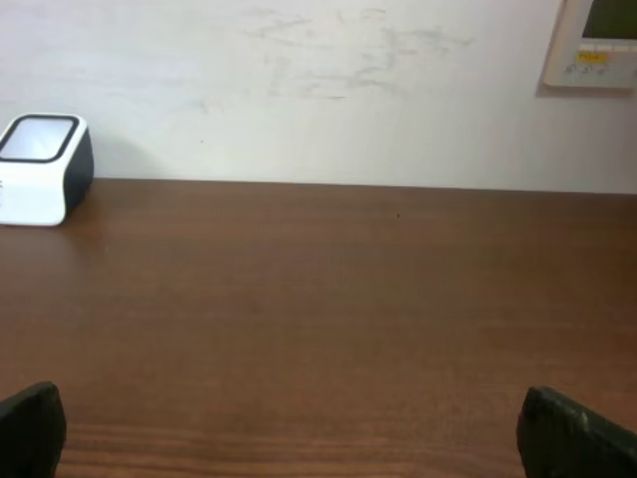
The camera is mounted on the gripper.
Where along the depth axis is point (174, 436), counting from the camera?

278 millimetres

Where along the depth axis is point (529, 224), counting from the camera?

574 millimetres

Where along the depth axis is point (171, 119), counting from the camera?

577 millimetres

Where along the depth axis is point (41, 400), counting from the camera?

84 millimetres

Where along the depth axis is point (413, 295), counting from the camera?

426 millimetres

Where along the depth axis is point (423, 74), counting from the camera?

571 millimetres

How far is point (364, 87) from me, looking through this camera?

574 millimetres

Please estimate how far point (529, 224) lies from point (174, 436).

470 millimetres

